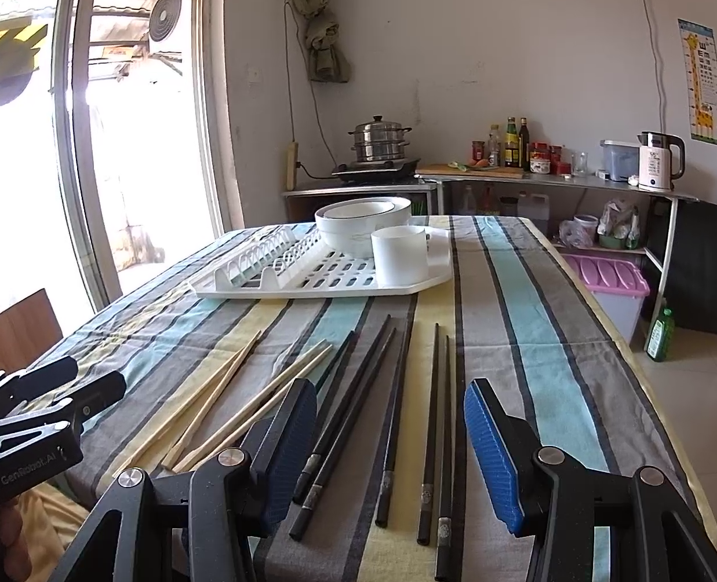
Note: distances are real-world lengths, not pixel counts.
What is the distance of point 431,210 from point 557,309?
1.126m

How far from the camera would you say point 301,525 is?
6.60 inches

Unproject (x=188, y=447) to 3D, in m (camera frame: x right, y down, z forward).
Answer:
(-0.131, 0.117, 0.230)

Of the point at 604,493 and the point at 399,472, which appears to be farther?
the point at 399,472

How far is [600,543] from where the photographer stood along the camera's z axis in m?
0.118

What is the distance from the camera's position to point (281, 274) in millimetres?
482

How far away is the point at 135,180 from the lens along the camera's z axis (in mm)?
2790

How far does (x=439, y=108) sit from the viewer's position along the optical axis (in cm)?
164.3

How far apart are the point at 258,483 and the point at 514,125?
1815mm

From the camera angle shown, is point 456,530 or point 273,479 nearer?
point 273,479

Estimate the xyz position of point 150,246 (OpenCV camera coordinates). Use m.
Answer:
(-2.073, -0.440, 3.097)

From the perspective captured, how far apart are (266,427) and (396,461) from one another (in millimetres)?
147

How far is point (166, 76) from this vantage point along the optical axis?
2211 millimetres

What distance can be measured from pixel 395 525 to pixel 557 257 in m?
0.482

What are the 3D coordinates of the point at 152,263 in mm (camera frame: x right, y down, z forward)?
(-2150, -288, 3261)

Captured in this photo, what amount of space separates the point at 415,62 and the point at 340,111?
512 mm

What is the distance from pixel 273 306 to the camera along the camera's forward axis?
0.449 meters

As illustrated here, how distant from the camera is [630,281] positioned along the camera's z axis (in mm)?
1173

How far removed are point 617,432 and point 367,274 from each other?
0.369 meters

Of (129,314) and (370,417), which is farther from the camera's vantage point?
(129,314)

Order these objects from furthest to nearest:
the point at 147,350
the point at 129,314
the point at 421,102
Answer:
the point at 421,102, the point at 129,314, the point at 147,350

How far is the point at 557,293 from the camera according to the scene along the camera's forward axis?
0.391 metres

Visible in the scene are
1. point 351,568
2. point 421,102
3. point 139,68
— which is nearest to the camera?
point 351,568
